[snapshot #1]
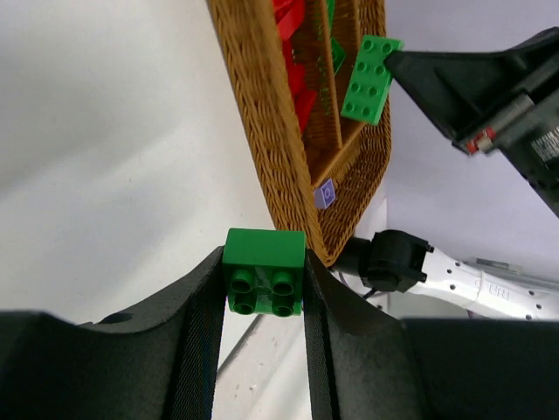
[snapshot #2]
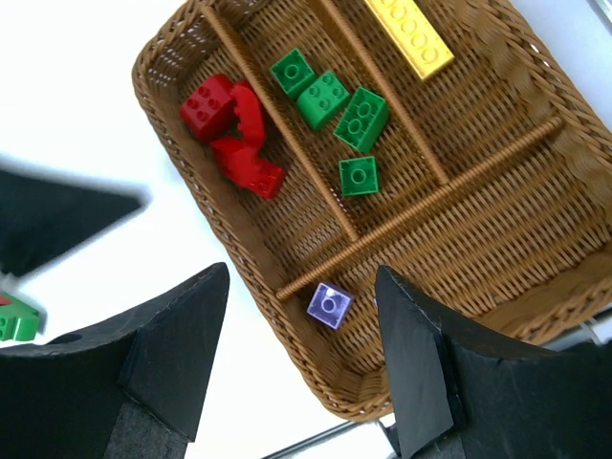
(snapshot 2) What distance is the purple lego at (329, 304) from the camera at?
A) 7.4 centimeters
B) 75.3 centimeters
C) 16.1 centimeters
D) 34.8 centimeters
D
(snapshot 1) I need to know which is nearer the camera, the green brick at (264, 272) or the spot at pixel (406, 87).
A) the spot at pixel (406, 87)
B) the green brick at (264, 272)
B
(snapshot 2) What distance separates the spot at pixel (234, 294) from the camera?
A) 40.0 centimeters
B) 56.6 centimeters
A
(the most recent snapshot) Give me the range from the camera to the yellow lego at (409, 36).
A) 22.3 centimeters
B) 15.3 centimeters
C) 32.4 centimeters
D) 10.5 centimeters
C
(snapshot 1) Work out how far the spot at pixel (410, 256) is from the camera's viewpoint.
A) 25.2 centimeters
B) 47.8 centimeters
B
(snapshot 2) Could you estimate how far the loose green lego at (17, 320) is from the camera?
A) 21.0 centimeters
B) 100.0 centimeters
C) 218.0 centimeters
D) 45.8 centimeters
D
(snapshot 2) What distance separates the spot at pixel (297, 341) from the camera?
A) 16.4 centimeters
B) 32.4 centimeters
B
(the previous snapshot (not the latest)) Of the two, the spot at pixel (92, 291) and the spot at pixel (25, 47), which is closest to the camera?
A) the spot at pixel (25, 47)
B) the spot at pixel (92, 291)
A
